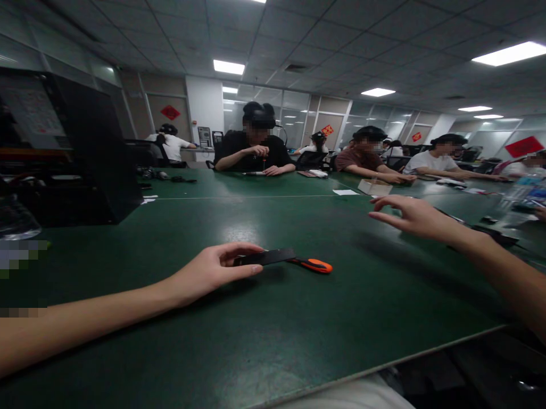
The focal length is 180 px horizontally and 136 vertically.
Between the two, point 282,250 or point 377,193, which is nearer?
point 282,250

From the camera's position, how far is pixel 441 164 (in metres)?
1.971

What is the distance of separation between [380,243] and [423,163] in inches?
85.61

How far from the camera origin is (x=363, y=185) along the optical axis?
885mm

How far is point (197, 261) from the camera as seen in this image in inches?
9.71

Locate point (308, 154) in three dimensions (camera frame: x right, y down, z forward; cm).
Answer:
(57.4, -107.5, 289.1)

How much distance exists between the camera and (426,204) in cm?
29.8

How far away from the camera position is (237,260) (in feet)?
0.971

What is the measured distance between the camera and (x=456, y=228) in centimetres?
27.0

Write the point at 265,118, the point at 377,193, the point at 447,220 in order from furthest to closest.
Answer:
the point at 265,118, the point at 377,193, the point at 447,220

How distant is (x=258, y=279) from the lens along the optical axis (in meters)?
0.288

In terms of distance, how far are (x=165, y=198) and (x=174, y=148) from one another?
2179 millimetres

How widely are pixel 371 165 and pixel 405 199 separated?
143.2cm

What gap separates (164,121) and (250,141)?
5.019m

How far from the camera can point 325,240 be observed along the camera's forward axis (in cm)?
42.1

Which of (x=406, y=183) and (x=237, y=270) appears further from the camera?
(x=406, y=183)

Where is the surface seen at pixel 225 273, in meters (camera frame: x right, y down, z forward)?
(-0.062, 0.119, 0.230)

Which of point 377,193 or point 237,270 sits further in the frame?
point 377,193

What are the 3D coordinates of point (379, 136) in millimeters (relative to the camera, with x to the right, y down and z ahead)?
(812, -695, 1355)

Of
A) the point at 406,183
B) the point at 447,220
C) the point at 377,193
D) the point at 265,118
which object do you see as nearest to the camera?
the point at 447,220

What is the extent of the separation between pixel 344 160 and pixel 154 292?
1578 millimetres

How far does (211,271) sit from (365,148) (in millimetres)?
1513

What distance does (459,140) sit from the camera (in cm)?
157.9
